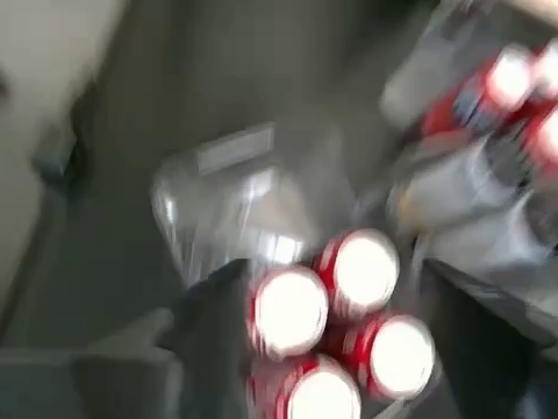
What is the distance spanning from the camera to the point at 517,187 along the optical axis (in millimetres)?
320

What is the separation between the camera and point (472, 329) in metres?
0.078

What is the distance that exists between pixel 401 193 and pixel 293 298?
22.3cm

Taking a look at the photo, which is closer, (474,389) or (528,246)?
(474,389)

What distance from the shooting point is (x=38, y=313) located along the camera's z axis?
13.43 inches

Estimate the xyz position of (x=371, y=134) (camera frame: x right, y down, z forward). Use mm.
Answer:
(121, -97, 484)

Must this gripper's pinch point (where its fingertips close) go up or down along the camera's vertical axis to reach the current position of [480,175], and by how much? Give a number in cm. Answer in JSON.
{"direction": "up", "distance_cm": 4.9}

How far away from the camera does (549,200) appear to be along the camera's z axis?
31.0 cm

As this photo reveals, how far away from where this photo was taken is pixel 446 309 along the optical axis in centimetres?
8.9

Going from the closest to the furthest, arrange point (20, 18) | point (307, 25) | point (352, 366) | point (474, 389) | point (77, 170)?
1. point (474, 389)
2. point (352, 366)
3. point (77, 170)
4. point (307, 25)
5. point (20, 18)

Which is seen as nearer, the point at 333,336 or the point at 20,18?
the point at 333,336

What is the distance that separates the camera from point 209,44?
17.93 inches

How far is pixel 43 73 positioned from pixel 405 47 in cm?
116.9

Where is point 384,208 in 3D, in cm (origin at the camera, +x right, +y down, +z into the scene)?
(13.0, -0.1, 45.9)

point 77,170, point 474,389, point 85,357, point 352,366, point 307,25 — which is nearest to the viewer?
point 85,357

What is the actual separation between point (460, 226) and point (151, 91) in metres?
0.360

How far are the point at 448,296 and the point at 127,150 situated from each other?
0.376 metres

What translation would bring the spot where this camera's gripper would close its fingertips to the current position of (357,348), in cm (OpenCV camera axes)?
(4.7, 9.1, 18.6)

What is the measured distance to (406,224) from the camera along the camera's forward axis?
1.381 feet

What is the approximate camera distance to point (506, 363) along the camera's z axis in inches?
2.68

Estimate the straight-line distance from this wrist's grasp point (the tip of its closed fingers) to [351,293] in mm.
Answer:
192

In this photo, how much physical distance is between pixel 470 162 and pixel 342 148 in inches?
6.59

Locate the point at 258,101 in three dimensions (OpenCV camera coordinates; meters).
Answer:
(-0.024, -0.129, 0.453)

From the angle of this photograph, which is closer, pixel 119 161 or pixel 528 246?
pixel 528 246

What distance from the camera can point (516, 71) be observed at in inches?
14.89

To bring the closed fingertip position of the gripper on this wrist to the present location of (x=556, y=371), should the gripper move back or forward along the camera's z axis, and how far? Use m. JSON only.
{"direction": "back", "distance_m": 0.053}

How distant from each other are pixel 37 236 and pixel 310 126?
312 millimetres
